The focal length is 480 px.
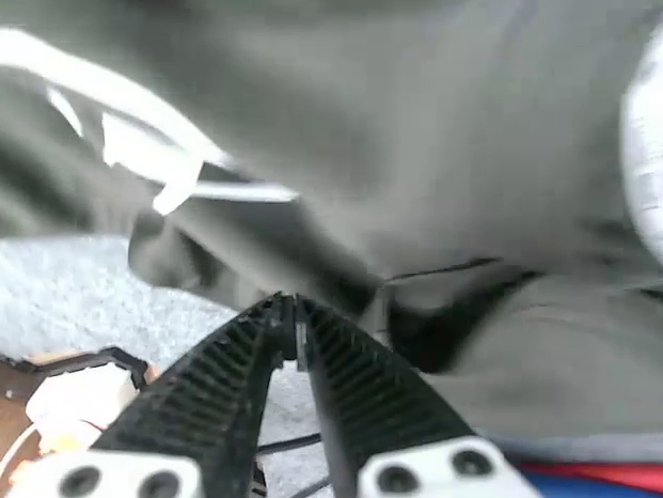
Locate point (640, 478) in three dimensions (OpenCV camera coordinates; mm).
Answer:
(119, 88, 187)

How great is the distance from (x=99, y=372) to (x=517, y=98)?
204 mm

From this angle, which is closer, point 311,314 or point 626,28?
point 626,28

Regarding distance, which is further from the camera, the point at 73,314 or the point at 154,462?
the point at 73,314

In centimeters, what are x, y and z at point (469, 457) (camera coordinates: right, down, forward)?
(2.2, 3.3, 7.9)

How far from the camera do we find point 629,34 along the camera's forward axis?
0.097 metres

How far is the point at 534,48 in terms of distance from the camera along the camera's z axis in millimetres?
100

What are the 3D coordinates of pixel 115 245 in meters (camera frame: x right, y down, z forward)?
(-0.075, -0.001, 0.169)

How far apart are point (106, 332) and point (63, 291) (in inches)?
1.00

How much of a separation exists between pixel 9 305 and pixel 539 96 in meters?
0.220

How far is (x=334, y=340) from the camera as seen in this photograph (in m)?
0.112

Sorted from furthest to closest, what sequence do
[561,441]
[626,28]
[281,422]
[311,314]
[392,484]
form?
[281,422] → [561,441] → [311,314] → [626,28] → [392,484]

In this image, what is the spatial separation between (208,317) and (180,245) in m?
0.042

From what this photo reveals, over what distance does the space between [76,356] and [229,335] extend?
14.9 centimetres

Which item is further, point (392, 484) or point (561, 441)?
point (561, 441)

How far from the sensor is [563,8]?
0.312 ft

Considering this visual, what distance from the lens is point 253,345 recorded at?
0.110 metres

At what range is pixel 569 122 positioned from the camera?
10.8 centimetres

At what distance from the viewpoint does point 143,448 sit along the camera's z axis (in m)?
0.081

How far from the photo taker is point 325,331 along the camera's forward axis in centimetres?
11.6

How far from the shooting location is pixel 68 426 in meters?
0.227

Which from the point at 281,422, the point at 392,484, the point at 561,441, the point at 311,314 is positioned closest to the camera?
the point at 392,484

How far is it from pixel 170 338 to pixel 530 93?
0.527ft
